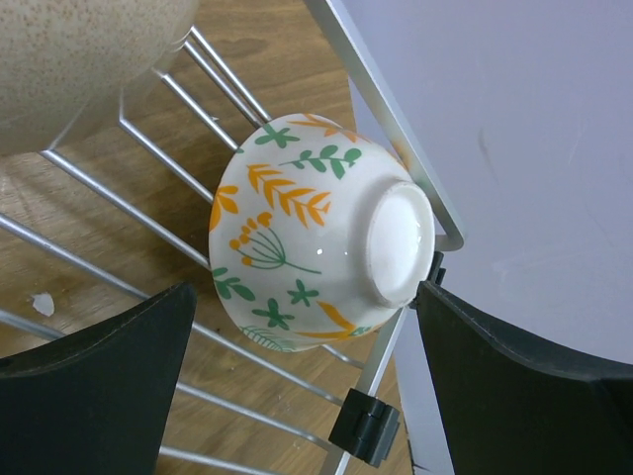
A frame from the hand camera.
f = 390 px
Query: Find the distance between point (599,283) and the camera.
Options: 26.9 cm | 42.2 cm | 17.2 cm | 11.0 cm
Result: 26.9 cm
Query: Quick sanity check: point (245,331) more than 29 cm out from the camera?
Options: Yes | No
Result: No
Query: Work out how far point (613,167) is from the camera's viewpoint.
Options: 23.9 cm | 16.3 cm | 11.1 cm
Result: 23.9 cm
Query: Camera-to-point (563,245) range?
Options: 27.6 cm | 10.1 cm | 6.1 cm | 16.7 cm
Result: 27.6 cm
Query: Which has more distance from the camera: point (421,120) or point (276,226)?
Options: point (276,226) | point (421,120)
Result: point (421,120)
